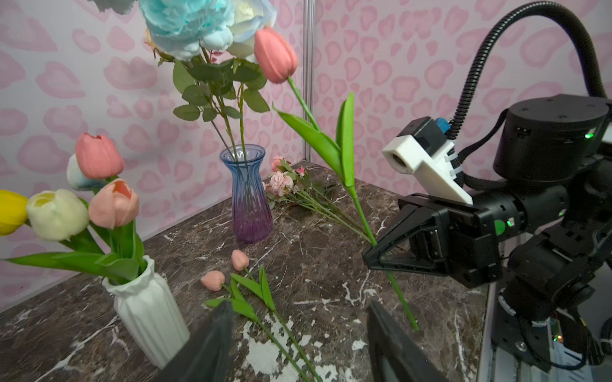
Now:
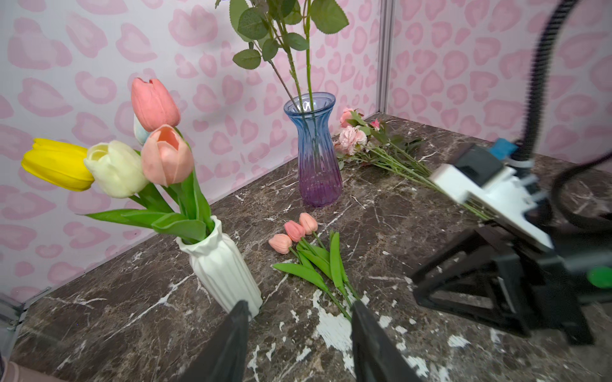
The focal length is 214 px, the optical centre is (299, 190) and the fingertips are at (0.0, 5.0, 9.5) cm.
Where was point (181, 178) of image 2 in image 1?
[127, 222]
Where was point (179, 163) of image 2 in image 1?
[129, 209]
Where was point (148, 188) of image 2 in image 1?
[84, 231]
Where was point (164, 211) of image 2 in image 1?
[97, 252]
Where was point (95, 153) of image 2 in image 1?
[39, 200]
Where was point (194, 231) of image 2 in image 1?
[127, 271]
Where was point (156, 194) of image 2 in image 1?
[89, 237]
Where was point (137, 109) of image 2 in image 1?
[83, 160]
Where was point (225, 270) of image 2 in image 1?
[155, 309]
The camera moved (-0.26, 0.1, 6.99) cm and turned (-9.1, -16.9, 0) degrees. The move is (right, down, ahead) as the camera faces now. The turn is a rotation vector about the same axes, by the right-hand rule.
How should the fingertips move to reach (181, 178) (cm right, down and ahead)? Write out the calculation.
In image 1: (127, 222)
Lens distortion: small
Without the rotation = (127, 222) rotated by (9.1, 16.9, 0) degrees = (214, 185)
Parallax in x = 214 − 181 = 33 px
Pixels from centre = 214 − 299 = -85 px
Depth = (focal length × move right − pixels from centre × move ahead) / parallax = (214 × (-0.26) − (-85) × 6.99) / 33 = (-55.64 − (-594.15)) / 33 = 538.51 / 33 = 16.3 cm
Right of the camera = (x − centre x) × depth / focal length = (181 − 299) × 16.3 / 214 = -9.0 cm
Down from the camera = (y − centre y) × depth / focal length = (178 − 190) × 16.3 / 214 = -0.9 cm
Offset = (right, down, depth) − fingertips = (-9.0, -0.9, 16.3) − (0.0, 5.0, 9.5) = (-9.0, -5.9, 6.8) cm
Between the fingers? no
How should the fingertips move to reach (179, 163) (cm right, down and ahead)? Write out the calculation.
In image 1: (129, 209)
Lens distortion: small
Without the rotation = (129, 209) rotated by (9.1, 16.9, 0) degrees = (215, 174)
Parallax in x = 215 − 179 = 36 px
Pixels from centre = 215 − 299 = -84 px
Depth = (focal length × move right − pixels from centre × move ahead) / parallax = (214 × (-0.26) − (-84) × 6.99) / 36 = (-55.64 − (-587.16)) / 36 = 531.52 / 36 = 14.8 cm
Right of the camera = (x − centre x) × depth / focal length = (179 − 299) × 14.8 / 214 = -8.3 cm
Down from the camera = (y − centre y) × depth / focal length = (163 − 190) × 14.8 / 214 = -1.9 cm
Offset = (right, down, depth) − fingertips = (-8.3, -1.9, 14.8) − (0.0, 5.0, 9.5) = (-8.3, -6.9, 5.3) cm
Between the fingers? no
